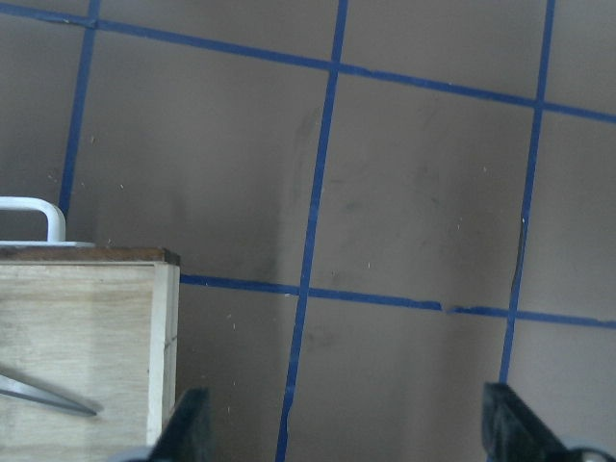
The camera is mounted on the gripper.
Given the gripper's current pointing direction, how far ahead of the fingertips is the white bar handle? I need it in cm. A rough figure will do. Answer in a sentence. Answer: Along where the gripper points, the separation between its tips and the white bar handle is 16 cm.
Give me the side offset to the white bar handle, measured from the fingertips. I need it in cm. A rough figure will do. Answer in a sentence. Answer: Measured sideways from the fingers, the position of the white bar handle is 19 cm left.
In its own camera frame, must the tool tip rise or drop to point straight at the white bar handle? Answer in a sentence. Answer: To point straight at the white bar handle, the robot's hand shifts in its camera picture up.
